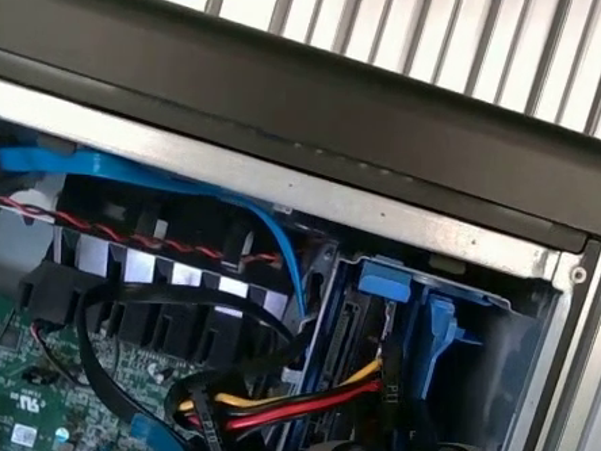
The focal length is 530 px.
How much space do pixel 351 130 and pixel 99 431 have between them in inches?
10.05

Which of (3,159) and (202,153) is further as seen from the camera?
(3,159)

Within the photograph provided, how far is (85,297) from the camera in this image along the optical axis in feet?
0.78

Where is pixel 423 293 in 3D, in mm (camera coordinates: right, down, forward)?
(45, 25, 193)

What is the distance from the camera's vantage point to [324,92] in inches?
6.13

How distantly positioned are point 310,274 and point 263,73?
0.322 ft

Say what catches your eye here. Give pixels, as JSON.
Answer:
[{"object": "blue ribbon cable", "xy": [121, 168]}]

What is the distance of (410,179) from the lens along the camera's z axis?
15.4 cm

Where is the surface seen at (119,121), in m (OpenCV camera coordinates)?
(-0.051, -0.030, 0.161)

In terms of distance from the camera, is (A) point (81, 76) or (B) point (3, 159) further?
(B) point (3, 159)

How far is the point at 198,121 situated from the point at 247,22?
0.20 metres

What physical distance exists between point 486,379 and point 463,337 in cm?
2.1

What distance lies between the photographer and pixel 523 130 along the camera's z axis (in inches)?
6.08

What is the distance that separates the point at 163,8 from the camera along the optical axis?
0.539ft

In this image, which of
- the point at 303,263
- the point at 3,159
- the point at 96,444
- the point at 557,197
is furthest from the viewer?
the point at 96,444

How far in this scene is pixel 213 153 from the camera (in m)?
0.16

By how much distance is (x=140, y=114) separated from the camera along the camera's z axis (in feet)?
0.53

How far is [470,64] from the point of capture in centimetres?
32.7
